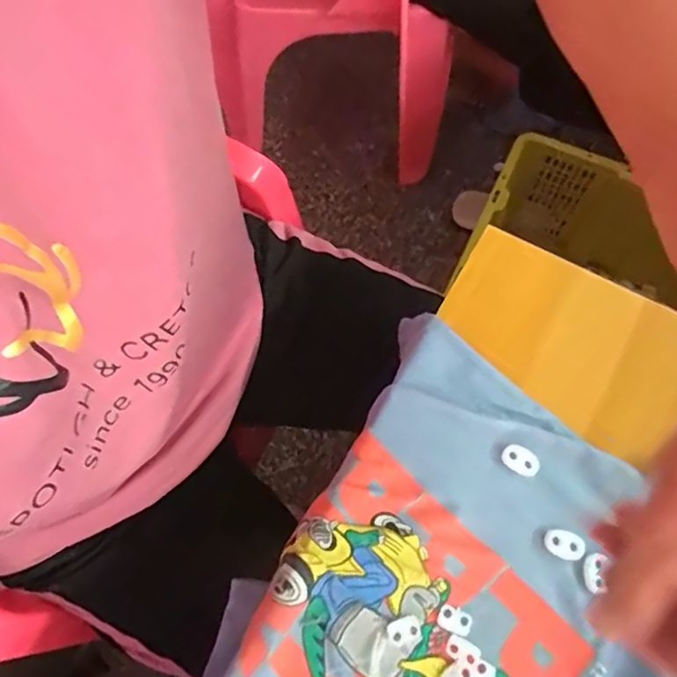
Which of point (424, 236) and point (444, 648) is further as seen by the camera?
point (424, 236)

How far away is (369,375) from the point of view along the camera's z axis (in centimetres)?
52.5

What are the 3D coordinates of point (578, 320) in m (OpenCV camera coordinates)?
(0.176, -0.013, 0.419)

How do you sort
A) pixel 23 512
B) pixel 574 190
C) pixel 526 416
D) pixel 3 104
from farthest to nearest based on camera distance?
pixel 574 190 > pixel 526 416 > pixel 23 512 > pixel 3 104

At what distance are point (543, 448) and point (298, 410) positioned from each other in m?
0.254

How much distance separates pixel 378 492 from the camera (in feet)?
1.163

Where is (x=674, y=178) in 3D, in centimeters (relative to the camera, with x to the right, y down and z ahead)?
(12.8, -6.1, 21.8)

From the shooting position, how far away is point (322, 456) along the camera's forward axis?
908 millimetres

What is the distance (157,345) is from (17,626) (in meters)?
0.291

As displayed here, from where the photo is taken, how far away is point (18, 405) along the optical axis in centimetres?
22.5

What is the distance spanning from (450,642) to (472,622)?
17 mm

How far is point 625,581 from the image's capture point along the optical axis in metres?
0.214

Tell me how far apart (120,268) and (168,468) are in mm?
214

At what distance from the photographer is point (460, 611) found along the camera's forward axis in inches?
13.08

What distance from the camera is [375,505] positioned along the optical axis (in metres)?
0.353

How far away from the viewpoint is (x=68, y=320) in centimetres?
25.1

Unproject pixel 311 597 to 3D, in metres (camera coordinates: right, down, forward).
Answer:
(-0.016, 0.154, 0.340)

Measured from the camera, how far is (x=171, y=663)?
18.01 inches

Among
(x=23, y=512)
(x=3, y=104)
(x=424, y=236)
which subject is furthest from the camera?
(x=424, y=236)

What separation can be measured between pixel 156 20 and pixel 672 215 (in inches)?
8.11

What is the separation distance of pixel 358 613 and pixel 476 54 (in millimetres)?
862

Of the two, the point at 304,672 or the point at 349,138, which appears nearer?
the point at 304,672

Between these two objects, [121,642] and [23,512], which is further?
[121,642]
